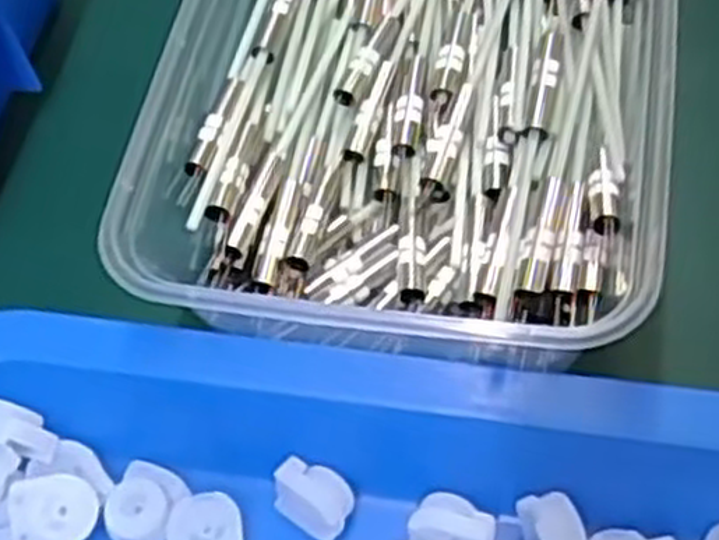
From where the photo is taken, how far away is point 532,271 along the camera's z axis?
0.22m

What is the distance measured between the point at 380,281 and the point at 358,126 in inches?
1.64

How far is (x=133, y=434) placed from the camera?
257 mm

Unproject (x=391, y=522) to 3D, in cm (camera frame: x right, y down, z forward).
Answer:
(0.7, 5.8, 24.2)

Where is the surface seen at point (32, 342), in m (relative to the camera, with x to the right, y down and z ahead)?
(-0.075, 0.017, 0.245)

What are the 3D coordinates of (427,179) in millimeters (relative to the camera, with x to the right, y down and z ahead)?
(16, -22, 250)

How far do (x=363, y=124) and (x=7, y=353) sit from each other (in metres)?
0.10

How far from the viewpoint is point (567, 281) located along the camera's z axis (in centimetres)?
22.5

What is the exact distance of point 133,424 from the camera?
0.843ft

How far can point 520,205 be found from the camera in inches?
9.38

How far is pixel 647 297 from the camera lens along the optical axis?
203 mm

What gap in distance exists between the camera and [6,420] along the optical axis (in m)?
0.24

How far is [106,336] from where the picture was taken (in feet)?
0.80

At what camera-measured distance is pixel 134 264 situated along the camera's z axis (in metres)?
0.22

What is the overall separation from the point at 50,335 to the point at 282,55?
0.09 meters

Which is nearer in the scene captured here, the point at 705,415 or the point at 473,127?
the point at 705,415

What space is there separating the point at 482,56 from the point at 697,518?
0.12 m

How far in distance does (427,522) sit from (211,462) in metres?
0.06

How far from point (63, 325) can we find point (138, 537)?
0.169 ft
